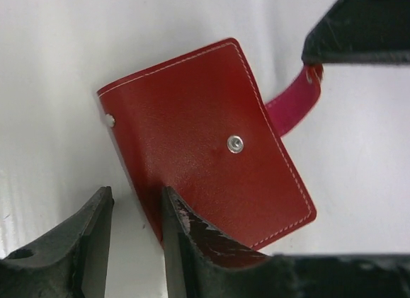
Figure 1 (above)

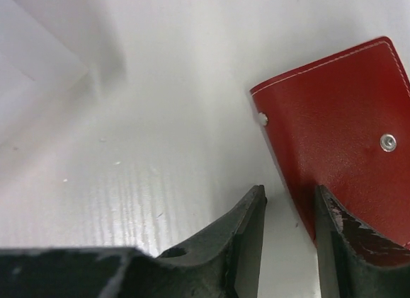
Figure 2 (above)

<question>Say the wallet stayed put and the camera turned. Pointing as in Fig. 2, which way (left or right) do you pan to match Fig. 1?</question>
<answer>Right.</answer>
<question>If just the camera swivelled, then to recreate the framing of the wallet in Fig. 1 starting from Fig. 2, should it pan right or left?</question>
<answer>Right.</answer>
